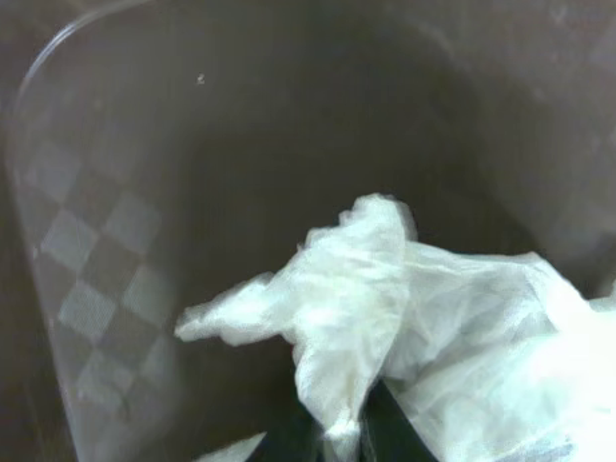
Operator: Along the viewing direction, how far away is pixel <247, 375>, in cm?
Robot: 10.2
Operator: So is pixel <115, 219> further from the camera than 20 centimetres, would you say?
Robot: no
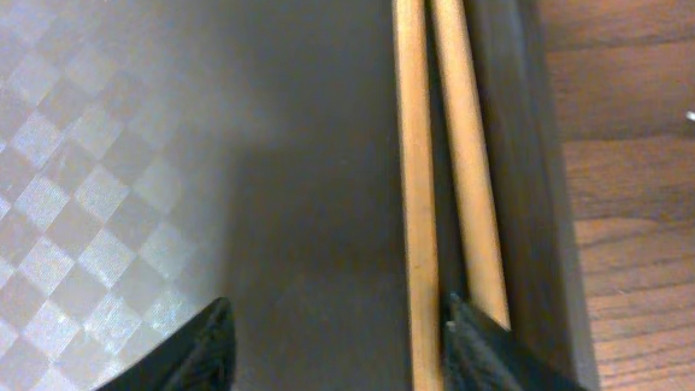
Operator: Along the viewing direction, how far away is pixel <566, 262>, in cm?
Robot: 10.0
Operator: So is pixel <530, 219> further from the camera than 4 centimetres, would you say?
Robot: yes
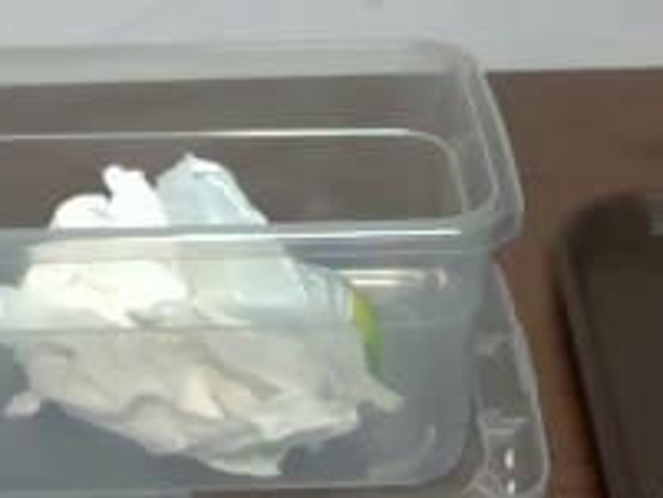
Operator: Along the viewing direction, how far away is pixel <430, 318>, in cm?
Robot: 29.5
Operator: So is pixel <84, 486> further from the camera than 20 centimetres, would you say?
Robot: yes
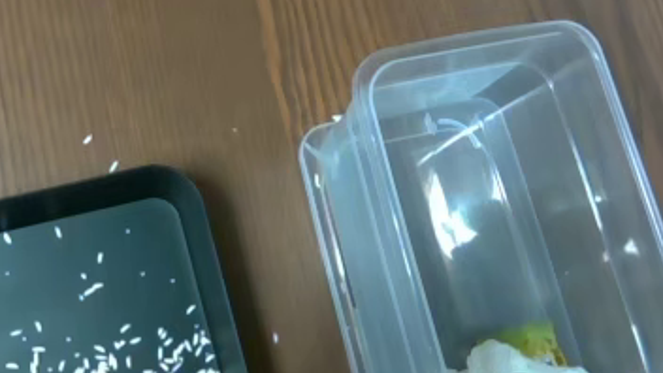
Operator: Along the viewing direction, how far away is pixel <513, 204>, in cm?
Robot: 41.1
Operator: So is pixel <258, 19> further from the camera than 80 centimetres, would you say?
Robot: no
